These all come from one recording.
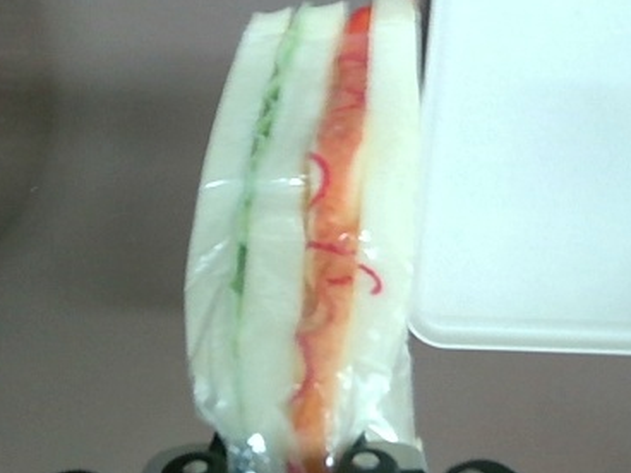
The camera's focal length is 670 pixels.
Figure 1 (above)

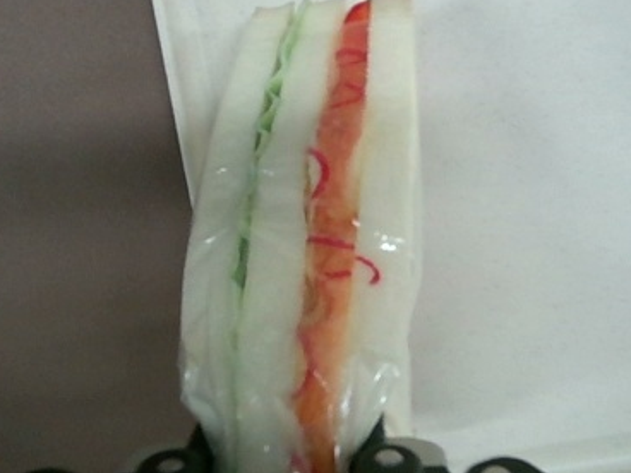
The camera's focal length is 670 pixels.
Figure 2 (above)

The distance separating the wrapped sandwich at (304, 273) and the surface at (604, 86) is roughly 14.3 cm.
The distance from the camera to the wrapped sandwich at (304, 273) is 12.8 cm.
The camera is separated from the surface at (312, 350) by 12.1 cm.
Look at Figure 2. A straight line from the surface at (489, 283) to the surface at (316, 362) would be 12.8 cm long.
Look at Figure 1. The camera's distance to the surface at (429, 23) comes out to 39.0 cm.
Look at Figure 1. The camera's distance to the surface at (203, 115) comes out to 40.9 cm.
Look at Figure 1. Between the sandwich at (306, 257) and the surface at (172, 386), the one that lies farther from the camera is the surface at (172, 386).
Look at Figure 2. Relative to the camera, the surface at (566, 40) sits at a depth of 21.0 cm.
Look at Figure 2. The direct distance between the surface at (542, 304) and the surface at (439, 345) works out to 4.0 cm.
